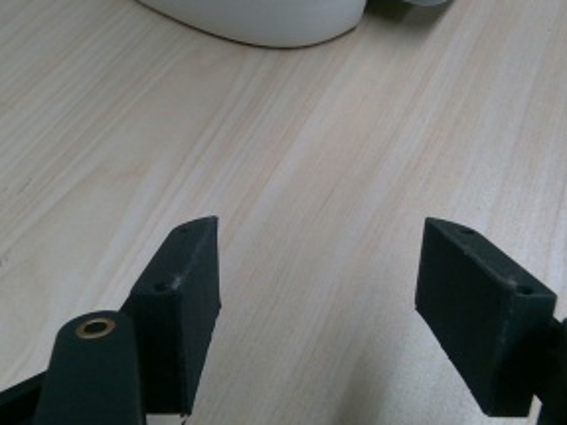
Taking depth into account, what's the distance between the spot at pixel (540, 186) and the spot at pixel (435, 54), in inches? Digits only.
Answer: 3.2
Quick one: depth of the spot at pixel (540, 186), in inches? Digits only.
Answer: 6.5
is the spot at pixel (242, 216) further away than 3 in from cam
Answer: yes
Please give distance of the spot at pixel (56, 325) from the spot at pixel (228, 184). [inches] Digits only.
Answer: 3.2
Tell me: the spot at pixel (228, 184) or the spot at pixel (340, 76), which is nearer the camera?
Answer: spot at pixel (228, 184)
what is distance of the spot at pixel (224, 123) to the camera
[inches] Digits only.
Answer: 7.5
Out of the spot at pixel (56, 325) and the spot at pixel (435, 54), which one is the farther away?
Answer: spot at pixel (435, 54)
